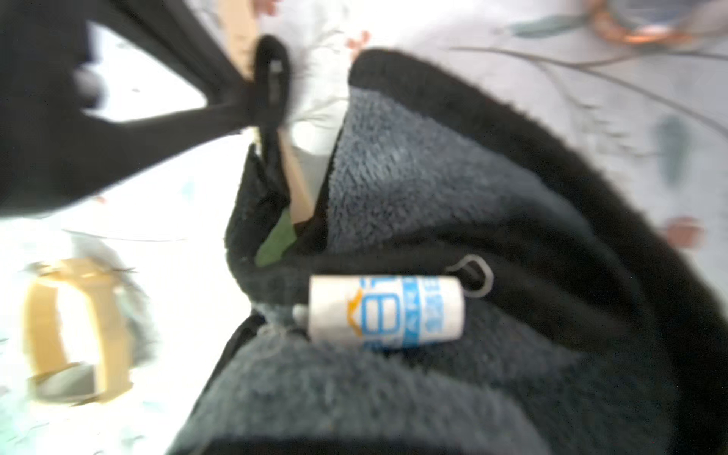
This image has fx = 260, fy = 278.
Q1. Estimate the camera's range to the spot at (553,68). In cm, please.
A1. approximately 8.7 centimetres

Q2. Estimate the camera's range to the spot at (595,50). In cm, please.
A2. approximately 8.5 centimetres

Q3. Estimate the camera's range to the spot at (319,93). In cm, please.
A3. approximately 10.3 centimetres

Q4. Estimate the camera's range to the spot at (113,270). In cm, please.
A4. approximately 13.6 centimetres

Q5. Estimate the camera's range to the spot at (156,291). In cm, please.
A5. approximately 13.2 centimetres

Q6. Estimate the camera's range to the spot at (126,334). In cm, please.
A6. approximately 12.9 centimetres

